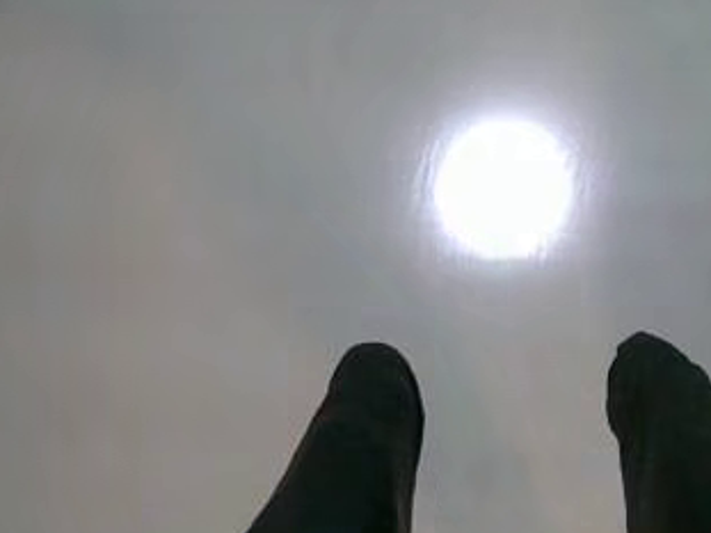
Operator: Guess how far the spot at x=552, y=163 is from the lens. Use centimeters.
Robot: About 67.2 cm.
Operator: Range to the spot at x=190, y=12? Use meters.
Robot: About 0.773 m.
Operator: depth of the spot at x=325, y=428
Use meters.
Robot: About 0.084 m.
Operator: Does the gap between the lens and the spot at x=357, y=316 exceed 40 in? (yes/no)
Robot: No.
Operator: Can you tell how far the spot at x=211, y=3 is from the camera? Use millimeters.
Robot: About 771 mm.
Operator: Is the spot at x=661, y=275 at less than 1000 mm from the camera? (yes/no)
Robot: Yes.
